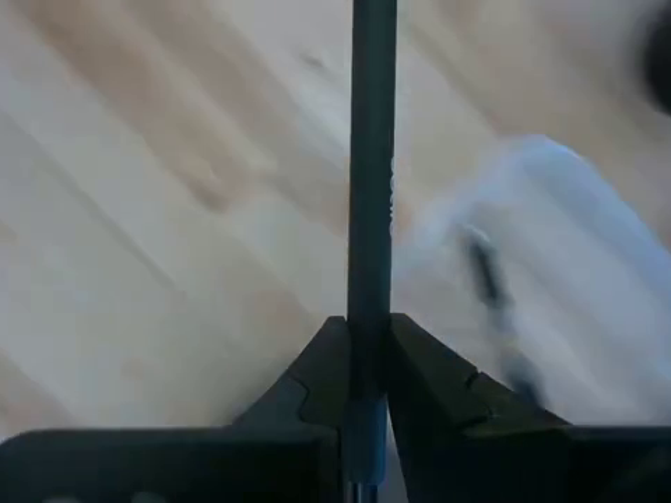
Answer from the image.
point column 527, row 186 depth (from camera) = 26.9cm
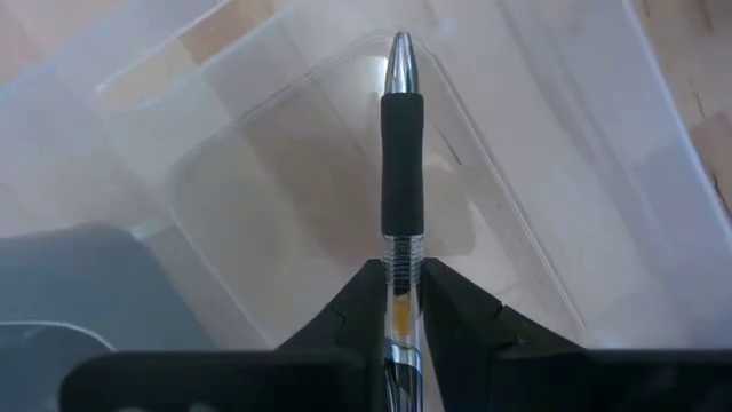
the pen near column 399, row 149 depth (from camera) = 10.1cm
